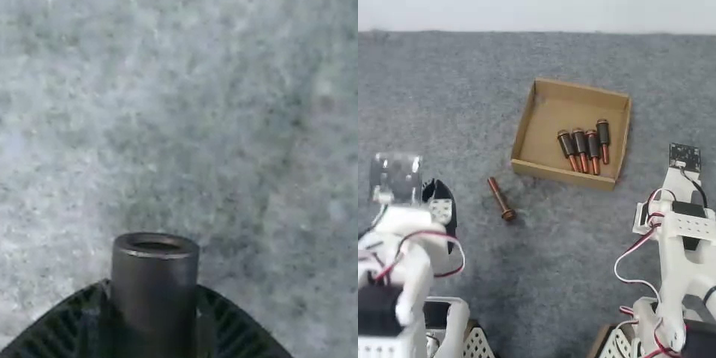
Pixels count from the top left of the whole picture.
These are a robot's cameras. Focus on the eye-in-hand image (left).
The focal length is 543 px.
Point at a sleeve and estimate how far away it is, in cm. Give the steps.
Position in the image: (154, 286)
Edges: (113, 320), (196, 322)
Size in pixels = sqrt((196 - 113)^2 + (322 - 320)^2) = 83 px
Real size: about 1.8 cm
Depth = focal length * real size / size in pixels = 543 * 1.8 / 83 = 11.8 cm
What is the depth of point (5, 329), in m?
0.138
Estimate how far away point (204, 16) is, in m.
0.121
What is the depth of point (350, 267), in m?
0.130
